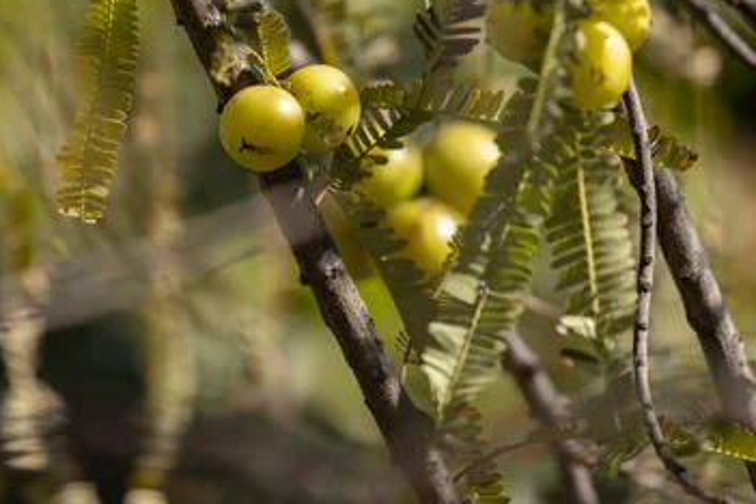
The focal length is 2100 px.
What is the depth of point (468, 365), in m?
0.52
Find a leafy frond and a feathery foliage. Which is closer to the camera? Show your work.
Leafy frond: at (494, 250), depth ~ 49.3 cm
Feathery foliage: at (102, 91), depth ~ 56.0 cm
Compare the depths: 49.3 < 56.0
Closer: leafy frond
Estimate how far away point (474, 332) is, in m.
0.51
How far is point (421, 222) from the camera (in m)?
0.64
